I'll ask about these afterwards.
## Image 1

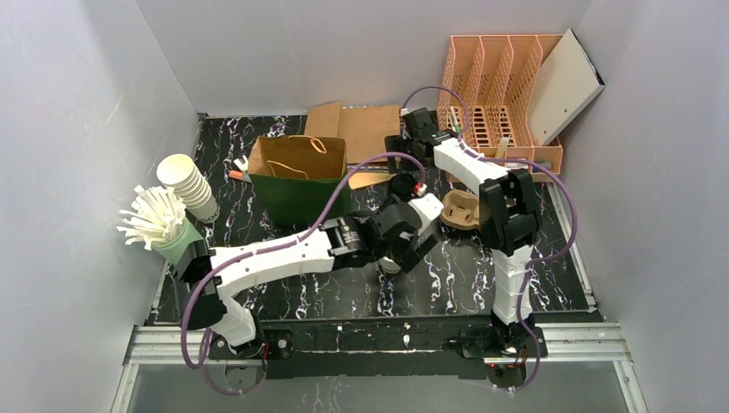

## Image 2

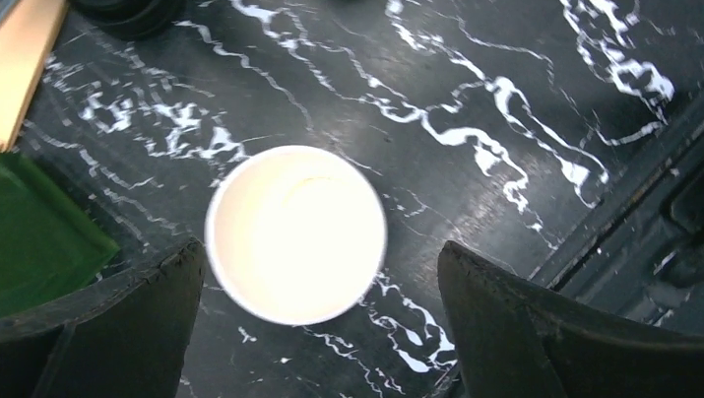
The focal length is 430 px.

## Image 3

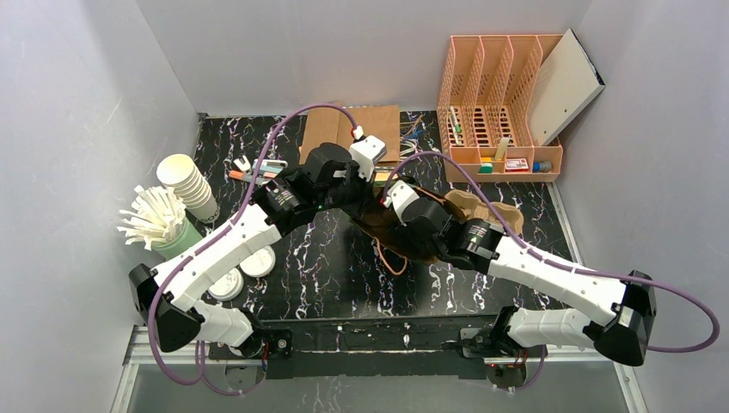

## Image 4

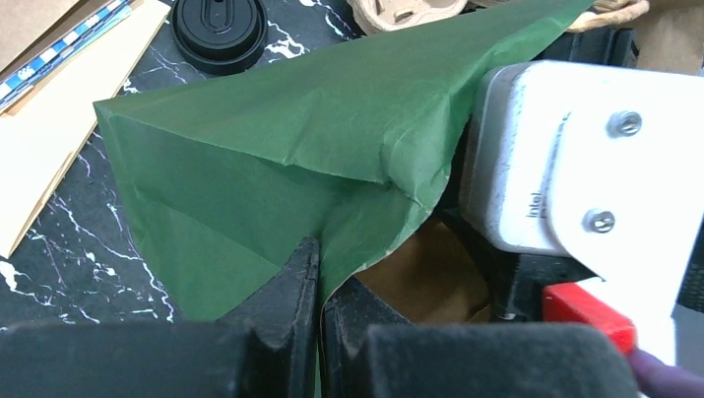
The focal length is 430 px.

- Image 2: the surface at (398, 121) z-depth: 313 millimeters
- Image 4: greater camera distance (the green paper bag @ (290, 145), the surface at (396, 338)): the green paper bag @ (290, 145)
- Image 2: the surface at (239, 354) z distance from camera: 325 millimeters
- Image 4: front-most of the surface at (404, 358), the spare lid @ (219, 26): the surface at (404, 358)
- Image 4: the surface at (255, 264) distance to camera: 164 millimeters
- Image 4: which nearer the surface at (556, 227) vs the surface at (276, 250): the surface at (556, 227)
